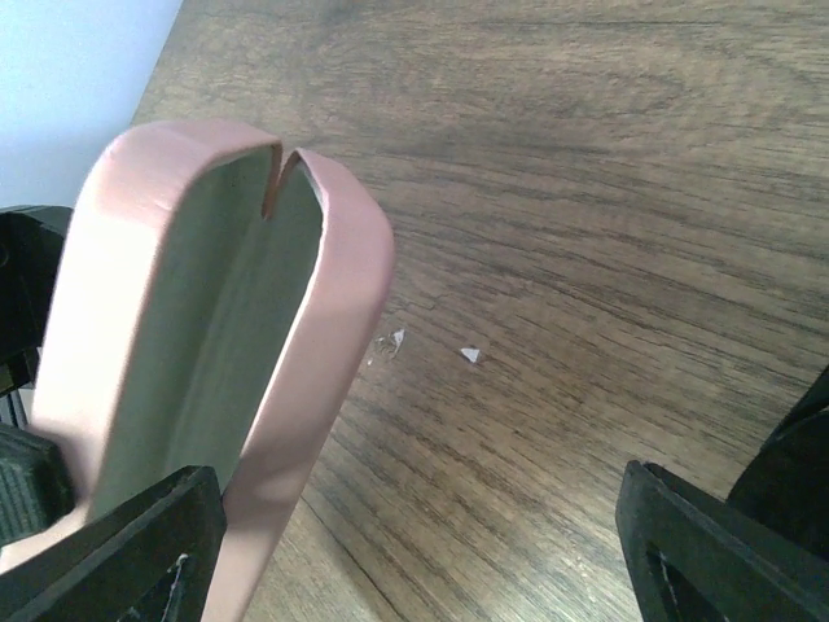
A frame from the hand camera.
Question: fingertips to the pink case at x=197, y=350 under 90 mm?
[A] No [B] Yes
Answer: B

